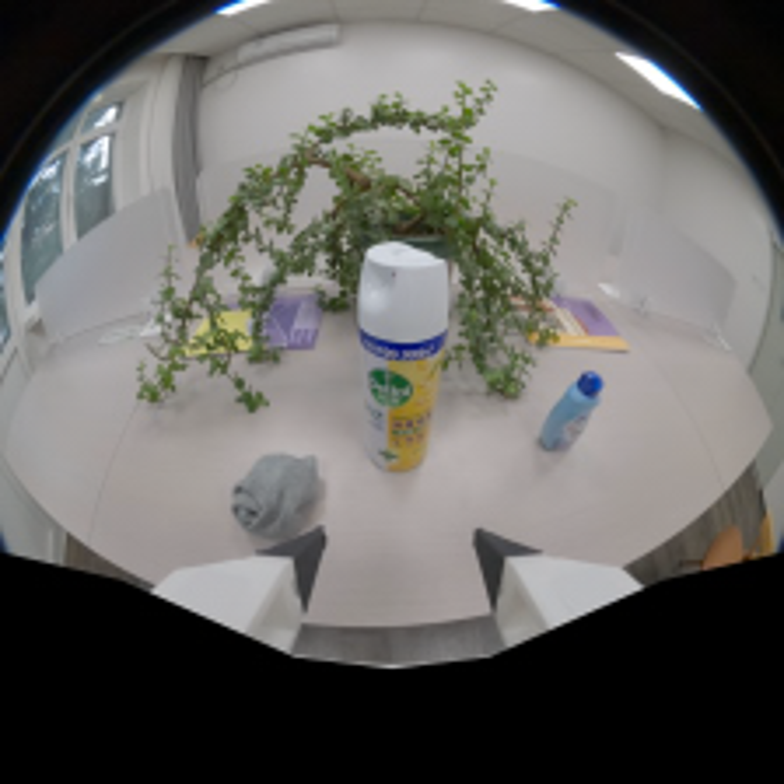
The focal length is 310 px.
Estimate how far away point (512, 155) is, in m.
0.40
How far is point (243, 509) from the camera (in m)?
0.23
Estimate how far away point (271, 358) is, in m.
0.43
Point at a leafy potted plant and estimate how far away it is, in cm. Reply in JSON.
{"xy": [446, 211], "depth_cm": 31.3}
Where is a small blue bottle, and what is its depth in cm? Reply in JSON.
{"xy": [568, 414], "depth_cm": 28.2}
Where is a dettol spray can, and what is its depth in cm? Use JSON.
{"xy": [404, 292], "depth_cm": 17.5}
